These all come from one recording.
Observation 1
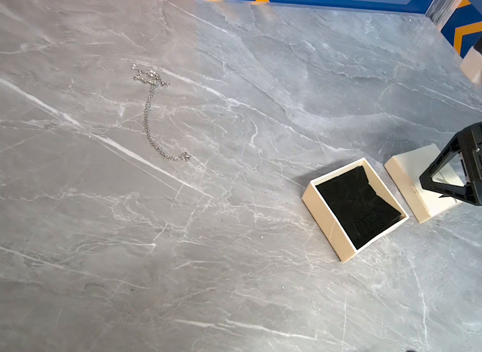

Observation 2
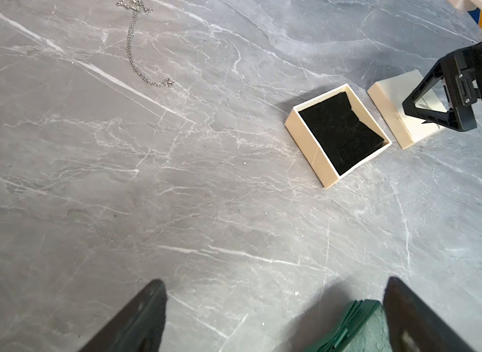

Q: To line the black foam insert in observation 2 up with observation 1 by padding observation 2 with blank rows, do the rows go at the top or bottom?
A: top
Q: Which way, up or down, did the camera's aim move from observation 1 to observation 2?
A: down
